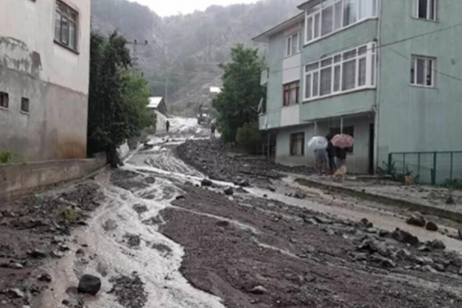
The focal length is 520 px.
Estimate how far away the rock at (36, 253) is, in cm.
707.0
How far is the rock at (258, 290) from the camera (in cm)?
594.1
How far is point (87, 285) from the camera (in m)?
5.805
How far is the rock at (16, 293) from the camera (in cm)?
539.8
